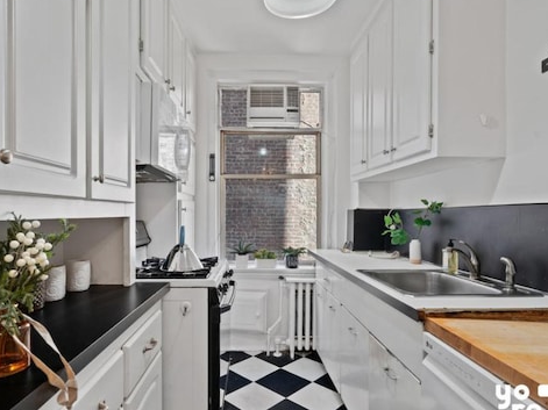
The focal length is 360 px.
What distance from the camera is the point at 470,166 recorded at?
1979 millimetres

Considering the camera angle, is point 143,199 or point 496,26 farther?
point 143,199

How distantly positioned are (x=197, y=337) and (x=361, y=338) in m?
0.80

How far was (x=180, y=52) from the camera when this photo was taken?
8.47 ft

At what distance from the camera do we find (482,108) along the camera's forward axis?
1.74 m

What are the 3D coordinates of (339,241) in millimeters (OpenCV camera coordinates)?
(574, 323, 3218)

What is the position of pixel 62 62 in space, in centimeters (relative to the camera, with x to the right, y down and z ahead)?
(-63, -42, 104)

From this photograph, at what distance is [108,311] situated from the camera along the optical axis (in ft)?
3.92

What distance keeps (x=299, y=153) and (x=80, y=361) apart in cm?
280

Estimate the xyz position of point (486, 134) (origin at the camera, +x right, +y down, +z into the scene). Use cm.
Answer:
(99, -33, 173)

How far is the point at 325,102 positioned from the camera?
3.33 metres

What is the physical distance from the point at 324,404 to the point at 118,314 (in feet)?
5.30

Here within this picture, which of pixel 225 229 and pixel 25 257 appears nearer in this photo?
pixel 25 257

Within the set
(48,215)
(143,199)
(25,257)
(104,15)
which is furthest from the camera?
(143,199)

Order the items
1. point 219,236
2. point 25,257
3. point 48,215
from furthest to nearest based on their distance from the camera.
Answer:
point 219,236, point 48,215, point 25,257

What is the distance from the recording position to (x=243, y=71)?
3179mm

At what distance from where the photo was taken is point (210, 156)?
10.3 ft

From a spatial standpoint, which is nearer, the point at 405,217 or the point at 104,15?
the point at 104,15

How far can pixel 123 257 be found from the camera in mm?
1608

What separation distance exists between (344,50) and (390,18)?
901 mm

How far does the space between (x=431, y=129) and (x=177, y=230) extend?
5.43 ft

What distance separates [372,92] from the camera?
2.55 metres

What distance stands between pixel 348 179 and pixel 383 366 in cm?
196
